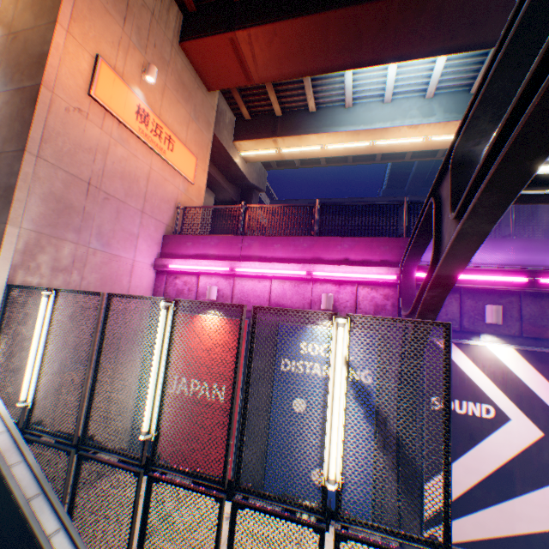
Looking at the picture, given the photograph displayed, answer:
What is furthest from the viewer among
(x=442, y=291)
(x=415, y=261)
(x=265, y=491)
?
(x=415, y=261)

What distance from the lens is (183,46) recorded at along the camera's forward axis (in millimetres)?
9758

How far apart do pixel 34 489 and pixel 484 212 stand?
639 cm

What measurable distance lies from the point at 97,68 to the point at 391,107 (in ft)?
39.1

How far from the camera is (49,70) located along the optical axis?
5.77 meters

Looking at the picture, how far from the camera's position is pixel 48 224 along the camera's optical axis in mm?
5906

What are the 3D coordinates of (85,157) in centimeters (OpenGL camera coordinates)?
(-456, 282, -662)

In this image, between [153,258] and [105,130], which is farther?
[153,258]

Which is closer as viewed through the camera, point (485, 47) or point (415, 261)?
point (415, 261)

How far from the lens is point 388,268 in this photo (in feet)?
23.2

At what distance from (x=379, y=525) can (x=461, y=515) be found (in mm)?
4723

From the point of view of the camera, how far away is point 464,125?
2.77m

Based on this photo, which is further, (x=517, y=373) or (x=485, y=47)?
(x=485, y=47)

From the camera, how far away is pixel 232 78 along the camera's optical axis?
1090cm

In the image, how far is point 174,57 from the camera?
9.52 metres

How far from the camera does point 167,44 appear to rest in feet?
30.0

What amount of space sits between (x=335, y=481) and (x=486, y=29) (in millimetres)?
12419

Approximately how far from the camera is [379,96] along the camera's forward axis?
42.8 feet

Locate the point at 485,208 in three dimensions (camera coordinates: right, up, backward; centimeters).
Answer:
(189, 60, -246)

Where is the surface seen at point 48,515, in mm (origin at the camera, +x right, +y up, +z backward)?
(-2977, -3180, -3615)

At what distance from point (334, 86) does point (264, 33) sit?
4737 millimetres

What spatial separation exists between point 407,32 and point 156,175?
9.10 m

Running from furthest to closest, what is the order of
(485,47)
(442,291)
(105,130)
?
1. (485,47)
2. (105,130)
3. (442,291)
